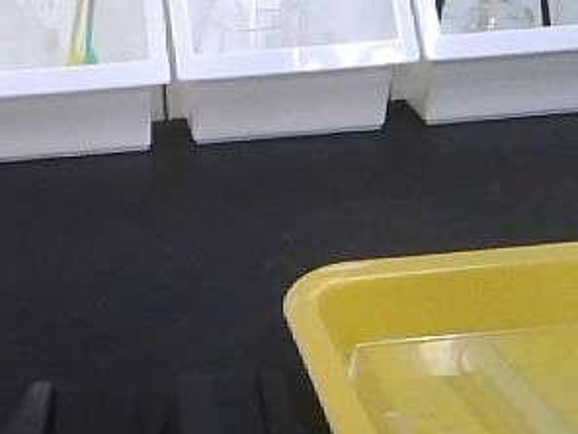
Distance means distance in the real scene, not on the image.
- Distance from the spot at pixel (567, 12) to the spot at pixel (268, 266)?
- 35.5 cm
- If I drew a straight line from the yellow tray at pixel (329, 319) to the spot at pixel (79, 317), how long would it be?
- 12.0 cm
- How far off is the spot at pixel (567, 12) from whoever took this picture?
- 73.0 cm
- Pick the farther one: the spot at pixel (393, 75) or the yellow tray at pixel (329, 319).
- the spot at pixel (393, 75)
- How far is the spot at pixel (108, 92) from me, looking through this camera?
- 58.9 cm
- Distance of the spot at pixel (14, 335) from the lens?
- 43.6 cm
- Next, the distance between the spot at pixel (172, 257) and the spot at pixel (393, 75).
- 25.0 cm
